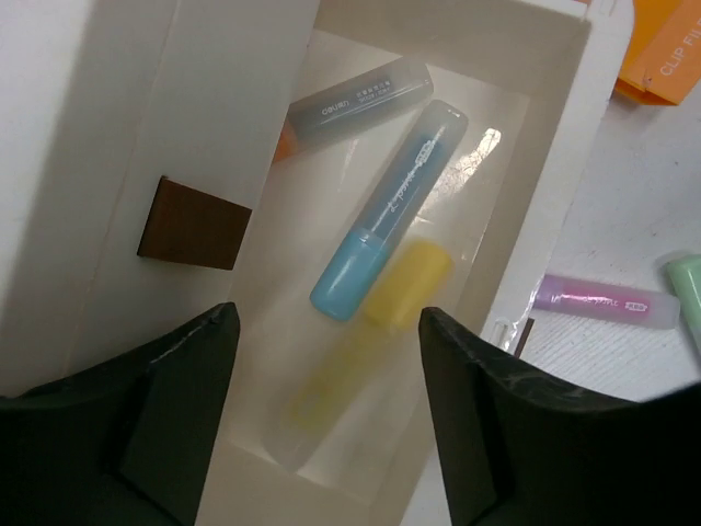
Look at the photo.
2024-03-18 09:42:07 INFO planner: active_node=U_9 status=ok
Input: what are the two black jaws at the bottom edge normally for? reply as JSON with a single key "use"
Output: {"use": "gripping and picking up objects"}
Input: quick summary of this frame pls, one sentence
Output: Black gripper jaws are over an open white box-like compartment holding a few capped, pen-like tubes, with another tube and an orange item on the white surface to the right.
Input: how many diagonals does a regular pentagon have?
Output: five
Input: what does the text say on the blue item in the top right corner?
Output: The item in the top right corner is orange, not blue, and the visible text reads "CLIP FIL".
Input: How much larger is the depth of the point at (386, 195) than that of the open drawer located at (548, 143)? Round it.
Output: Roughly 2 inches.
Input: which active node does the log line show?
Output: U_9
